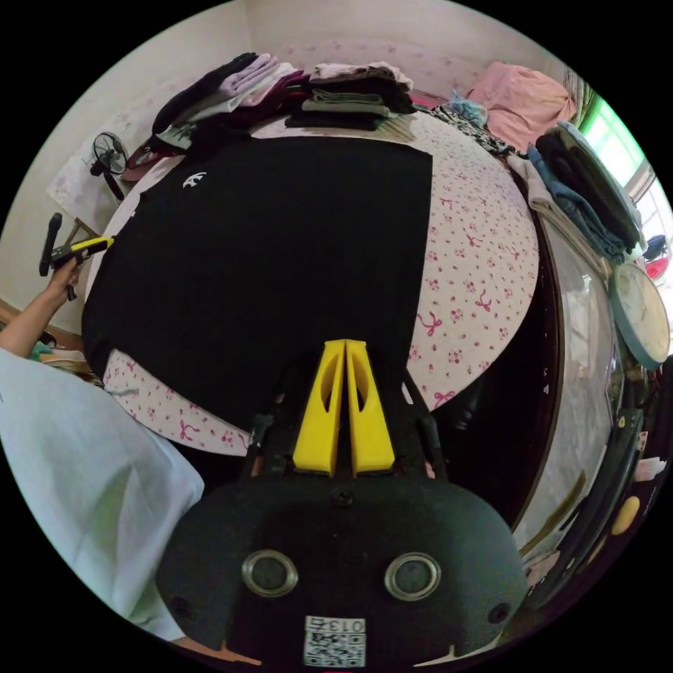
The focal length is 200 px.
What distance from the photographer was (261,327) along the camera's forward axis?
0.201m

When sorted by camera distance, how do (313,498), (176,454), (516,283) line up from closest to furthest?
1. (313,498)
2. (176,454)
3. (516,283)

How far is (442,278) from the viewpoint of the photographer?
0.219 metres

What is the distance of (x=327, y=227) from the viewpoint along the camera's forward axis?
0.230 meters

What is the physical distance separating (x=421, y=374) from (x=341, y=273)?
0.137 m

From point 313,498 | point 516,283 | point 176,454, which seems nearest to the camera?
point 313,498

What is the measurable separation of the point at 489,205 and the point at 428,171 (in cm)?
13.1

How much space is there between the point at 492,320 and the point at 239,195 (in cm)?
40.4

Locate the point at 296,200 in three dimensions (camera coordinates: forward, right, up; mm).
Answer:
(243, -56, 191)

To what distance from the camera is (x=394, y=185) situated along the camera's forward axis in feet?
0.841

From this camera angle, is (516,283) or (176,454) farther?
(516,283)

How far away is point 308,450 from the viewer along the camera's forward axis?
61 millimetres

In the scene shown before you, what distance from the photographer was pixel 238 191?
253 millimetres

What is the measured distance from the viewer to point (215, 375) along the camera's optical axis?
0.192 meters

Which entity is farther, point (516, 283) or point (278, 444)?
point (516, 283)

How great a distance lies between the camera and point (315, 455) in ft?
0.195

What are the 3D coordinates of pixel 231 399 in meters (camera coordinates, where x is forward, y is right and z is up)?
(0.187, -0.110, -0.065)

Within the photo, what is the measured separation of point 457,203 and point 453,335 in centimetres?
24.2

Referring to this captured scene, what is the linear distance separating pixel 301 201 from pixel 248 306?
166 mm

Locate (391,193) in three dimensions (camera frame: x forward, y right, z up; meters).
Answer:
(0.250, 0.082, 0.214)

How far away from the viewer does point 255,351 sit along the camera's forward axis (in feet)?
0.643

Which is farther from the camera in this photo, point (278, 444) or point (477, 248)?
point (477, 248)

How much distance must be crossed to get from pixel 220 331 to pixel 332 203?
21.7 centimetres
